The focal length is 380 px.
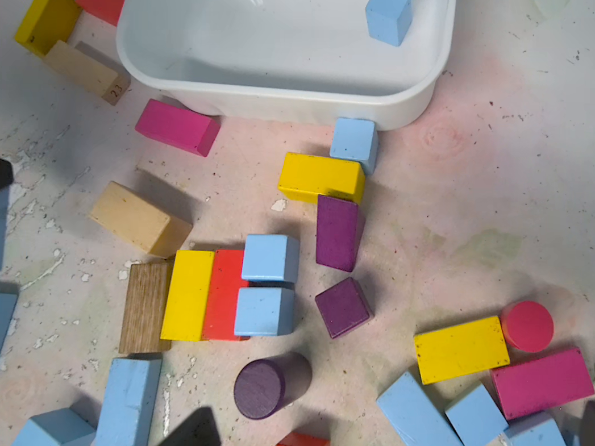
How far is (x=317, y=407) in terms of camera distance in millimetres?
279

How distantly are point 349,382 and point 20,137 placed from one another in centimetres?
35.1

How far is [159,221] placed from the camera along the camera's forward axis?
1.027 ft

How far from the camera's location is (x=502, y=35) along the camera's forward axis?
29.6 cm

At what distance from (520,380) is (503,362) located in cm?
1.4

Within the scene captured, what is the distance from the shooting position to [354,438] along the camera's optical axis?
0.27 m

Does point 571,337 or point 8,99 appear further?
point 8,99

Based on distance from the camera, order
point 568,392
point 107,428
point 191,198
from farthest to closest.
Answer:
point 191,198
point 107,428
point 568,392

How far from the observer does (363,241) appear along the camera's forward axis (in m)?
0.29

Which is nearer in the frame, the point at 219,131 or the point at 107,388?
the point at 107,388

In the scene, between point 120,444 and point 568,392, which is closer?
point 568,392

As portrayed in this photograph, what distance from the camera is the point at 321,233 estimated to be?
0.934 ft

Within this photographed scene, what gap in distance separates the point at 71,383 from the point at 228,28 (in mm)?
297

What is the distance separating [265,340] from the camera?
0.30 metres

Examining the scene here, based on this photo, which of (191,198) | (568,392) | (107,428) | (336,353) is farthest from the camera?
(191,198)

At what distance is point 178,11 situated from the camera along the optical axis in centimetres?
35.8

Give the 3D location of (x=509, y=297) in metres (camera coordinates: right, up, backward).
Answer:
(0.153, -0.051, -0.253)

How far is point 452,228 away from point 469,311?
0.191 ft

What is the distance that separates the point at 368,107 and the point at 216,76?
163 mm

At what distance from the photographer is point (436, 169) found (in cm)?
28.9

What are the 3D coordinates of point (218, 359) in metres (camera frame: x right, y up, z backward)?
(-0.053, -0.093, -0.308)

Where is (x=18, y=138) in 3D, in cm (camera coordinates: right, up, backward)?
(-23.7, 7.2, -40.6)

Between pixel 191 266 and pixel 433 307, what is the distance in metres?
0.18
